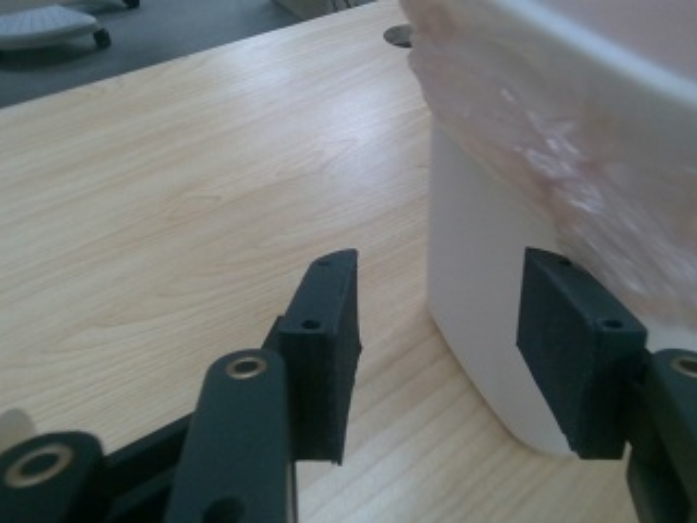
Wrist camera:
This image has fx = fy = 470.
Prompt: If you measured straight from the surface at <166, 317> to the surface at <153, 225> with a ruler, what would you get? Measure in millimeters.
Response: 67

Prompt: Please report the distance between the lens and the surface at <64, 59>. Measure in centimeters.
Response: 167.7

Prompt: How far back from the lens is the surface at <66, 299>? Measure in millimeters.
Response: 247

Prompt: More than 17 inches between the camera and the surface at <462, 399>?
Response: nope

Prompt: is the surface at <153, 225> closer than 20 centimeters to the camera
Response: nope

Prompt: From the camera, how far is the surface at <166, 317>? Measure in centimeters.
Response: 23.7

